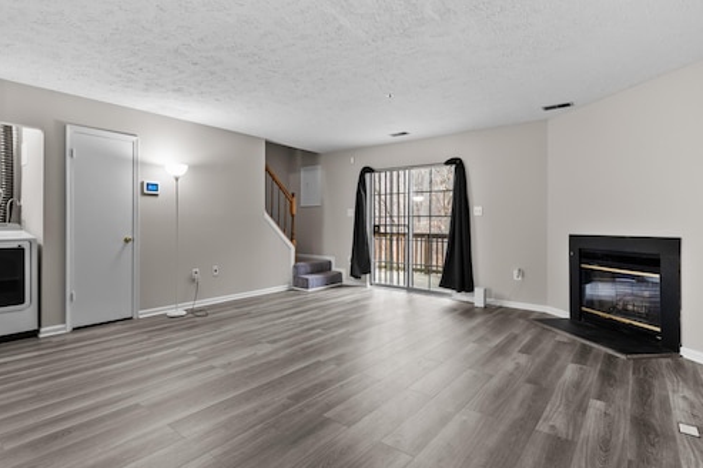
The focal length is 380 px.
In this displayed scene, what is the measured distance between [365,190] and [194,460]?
5.63 m

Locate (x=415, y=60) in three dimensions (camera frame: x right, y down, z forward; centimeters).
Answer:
(54, -151, 328)

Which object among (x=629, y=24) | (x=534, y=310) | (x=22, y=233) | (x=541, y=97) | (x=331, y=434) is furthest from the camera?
(x=534, y=310)

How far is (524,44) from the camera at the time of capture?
3062mm

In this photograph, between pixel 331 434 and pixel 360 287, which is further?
pixel 360 287

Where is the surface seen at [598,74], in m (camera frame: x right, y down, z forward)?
(2.31, -1.52, 3.77)

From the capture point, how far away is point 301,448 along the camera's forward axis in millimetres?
1970

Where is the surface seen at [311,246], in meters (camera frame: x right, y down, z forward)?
(-0.87, 0.24, 7.82)

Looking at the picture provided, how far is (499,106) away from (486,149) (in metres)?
1.18

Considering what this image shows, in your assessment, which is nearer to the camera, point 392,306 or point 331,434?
point 331,434

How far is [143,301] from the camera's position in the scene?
4.54m

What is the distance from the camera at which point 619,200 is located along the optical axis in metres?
4.37

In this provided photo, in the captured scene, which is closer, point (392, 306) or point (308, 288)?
point (392, 306)

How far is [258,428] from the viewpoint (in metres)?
2.14

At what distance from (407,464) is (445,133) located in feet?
16.5

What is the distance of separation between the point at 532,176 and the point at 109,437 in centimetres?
548

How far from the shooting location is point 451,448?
2053mm

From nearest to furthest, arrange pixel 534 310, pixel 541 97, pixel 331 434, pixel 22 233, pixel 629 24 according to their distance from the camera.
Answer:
pixel 331 434 < pixel 629 24 < pixel 22 233 < pixel 541 97 < pixel 534 310

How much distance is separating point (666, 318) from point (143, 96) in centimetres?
578

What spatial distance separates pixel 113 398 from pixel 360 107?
3.83 meters

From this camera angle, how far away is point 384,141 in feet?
21.5

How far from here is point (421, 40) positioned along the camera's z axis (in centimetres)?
292

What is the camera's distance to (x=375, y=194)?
23.2ft
